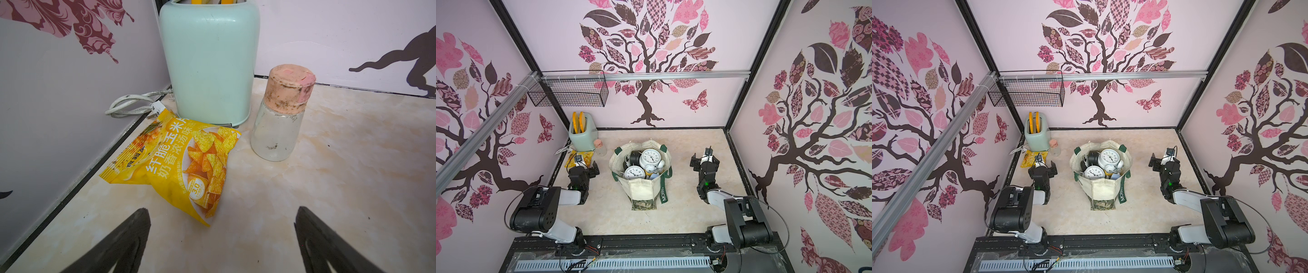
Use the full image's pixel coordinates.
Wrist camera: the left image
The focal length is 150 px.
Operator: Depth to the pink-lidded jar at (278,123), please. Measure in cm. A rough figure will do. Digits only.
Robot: 18
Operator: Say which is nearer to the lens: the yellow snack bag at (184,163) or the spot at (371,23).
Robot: yellow snack bag at (184,163)
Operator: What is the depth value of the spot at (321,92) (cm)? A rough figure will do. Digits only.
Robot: 34
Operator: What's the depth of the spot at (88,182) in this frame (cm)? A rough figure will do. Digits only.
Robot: 20
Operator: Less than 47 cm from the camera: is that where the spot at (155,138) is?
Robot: Yes.
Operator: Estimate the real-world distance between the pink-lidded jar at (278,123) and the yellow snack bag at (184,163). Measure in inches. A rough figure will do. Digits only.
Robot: 5
